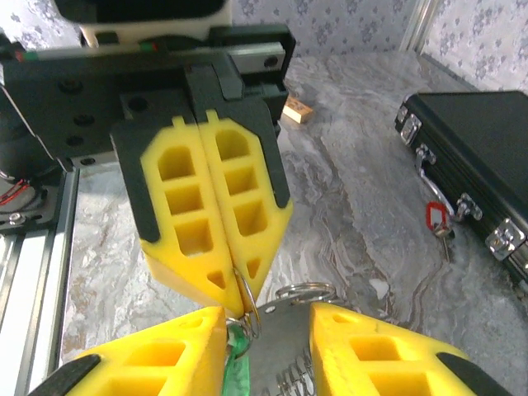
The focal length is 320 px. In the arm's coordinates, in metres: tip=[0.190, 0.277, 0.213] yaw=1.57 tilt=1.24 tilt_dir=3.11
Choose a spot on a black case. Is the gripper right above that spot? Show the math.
Black case: at (466, 138)
Spot straight below the gripper: (263, 349)
Offset right in the picture ≈ 0.259 m
Offset up in the picture ≈ 0.292 m
Picture right, in the arm's axes = (cos(yaw), sin(yaw)) = (cos(1.57), sin(1.57)) = (0.001, 1.000)
Picture up, in the arm's axes = (-sin(yaw), cos(yaw)) = (-1.000, 0.001)
Move = offset right * picture right + offset up * picture up = 0.259 * (0.001, 1.000) + 0.292 * (-1.000, 0.001) = (-0.292, 0.259) m
Target = tip + move = (0.190, 0.277) + (-0.292, 0.259) = (-0.102, 0.536) m
Length of the move = sqrt((-0.292)^2 + 0.259^2) = 0.390 m
Lined up (within 0.02 m)? 0.390 >= 0.02, so no
